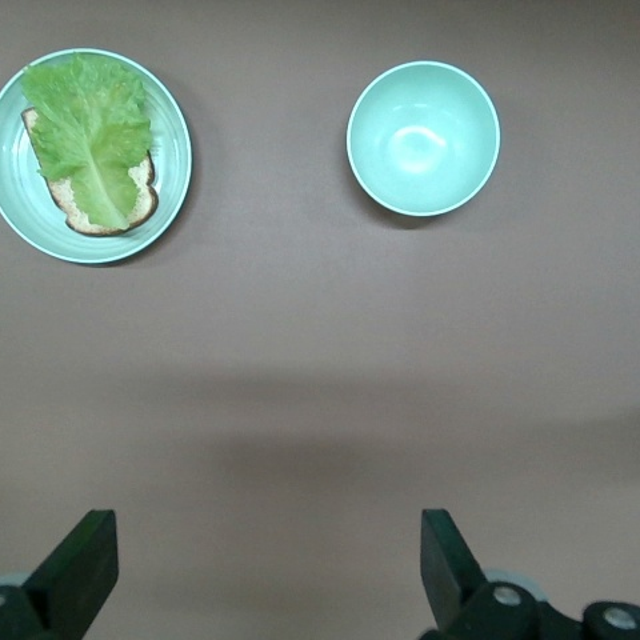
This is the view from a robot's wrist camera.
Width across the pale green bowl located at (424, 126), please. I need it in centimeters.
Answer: 13.5 centimeters
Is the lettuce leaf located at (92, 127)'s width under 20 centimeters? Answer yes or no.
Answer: yes
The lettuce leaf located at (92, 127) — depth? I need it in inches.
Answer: 18.6 inches
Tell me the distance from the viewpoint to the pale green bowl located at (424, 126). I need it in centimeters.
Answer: 49.1 centimeters
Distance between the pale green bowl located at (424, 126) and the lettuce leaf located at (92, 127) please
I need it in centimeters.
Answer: 31.0 centimeters
